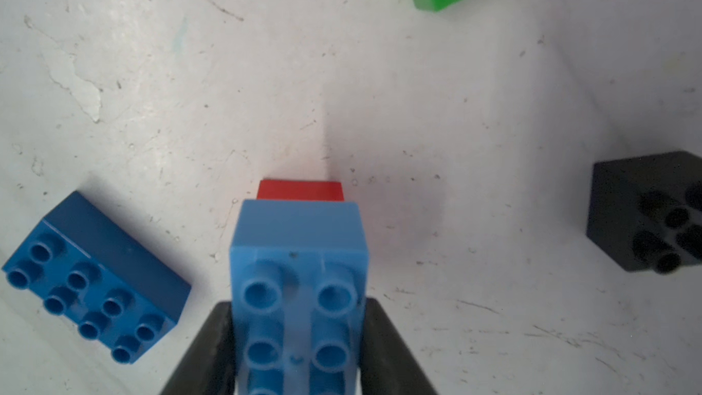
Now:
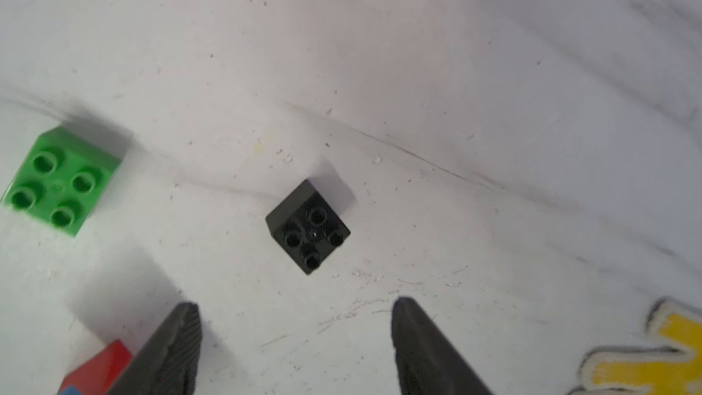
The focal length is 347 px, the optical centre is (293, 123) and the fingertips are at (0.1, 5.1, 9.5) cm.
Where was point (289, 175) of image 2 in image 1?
[671, 130]
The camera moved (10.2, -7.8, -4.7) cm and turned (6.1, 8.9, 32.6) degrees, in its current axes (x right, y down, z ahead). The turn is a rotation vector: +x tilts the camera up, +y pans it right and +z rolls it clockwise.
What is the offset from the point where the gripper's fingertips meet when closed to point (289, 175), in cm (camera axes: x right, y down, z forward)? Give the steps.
Match in image 1: (671, 130)
Lens distortion: small
Without the rotation = (671, 130) rotated by (-6.1, -8.9, -32.6) degrees = (530, 0)
Disparity in x = 530 − 289 = 241 px
Pixels from centre = 530 − 293 = 237 px
Depth = (focal length × move right − pixels from centre × move ahead) ÷ disparity = (347 × 10.2 − 237 × (-4.7)) ÷ 241 = (3539.4 − (-1113.9)) ÷ 241 = 4653.3 ÷ 241 = 19.3 cm
Right of the camera ≈ -0.2 cm
Down from the camera ≈ 2.7 cm
From the fingertips = (right, down, depth) − fingertips = (-0.2, 2.7, 19.3) − (0.1, 5.1, 9.5) = (-0.3, -2.4, 9.8) cm
Would the fingertips close on that exact spot? no
